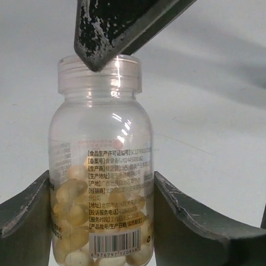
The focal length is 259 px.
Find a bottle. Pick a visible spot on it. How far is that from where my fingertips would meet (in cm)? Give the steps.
Where the fingertips would meet: pixel (105, 177), depth ≈ 14.9 cm
Bottle: pixel (101, 130), depth ≈ 10.9 cm
Forward = object depth − fingertip depth = 10.9 − 14.9 = -4.0 cm
Right of the fingertips ≈ -0.1 cm
Down from the fingertips ≈ -2.5 cm
Total distance = √(forward² + right² + down²) = √((-4.0)² + (-0.1)² + (-2.5)²) = 4.7 cm
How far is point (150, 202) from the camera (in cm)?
11.9
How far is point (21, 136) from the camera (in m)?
0.47
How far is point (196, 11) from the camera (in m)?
0.56
